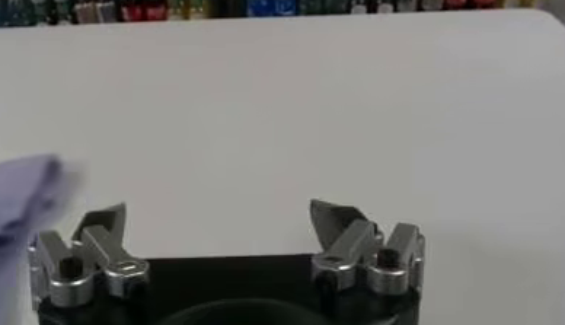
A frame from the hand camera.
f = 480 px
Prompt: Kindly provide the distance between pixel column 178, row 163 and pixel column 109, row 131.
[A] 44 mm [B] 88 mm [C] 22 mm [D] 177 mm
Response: [B]

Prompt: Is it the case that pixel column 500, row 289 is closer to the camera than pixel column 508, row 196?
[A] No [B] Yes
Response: [B]

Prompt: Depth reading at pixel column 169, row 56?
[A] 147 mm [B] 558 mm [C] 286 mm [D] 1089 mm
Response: [B]

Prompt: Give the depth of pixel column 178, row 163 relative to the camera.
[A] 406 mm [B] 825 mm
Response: [A]

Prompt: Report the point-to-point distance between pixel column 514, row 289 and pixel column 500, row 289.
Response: 9 mm.

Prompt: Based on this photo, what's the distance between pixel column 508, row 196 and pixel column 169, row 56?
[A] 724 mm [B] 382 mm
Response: [B]

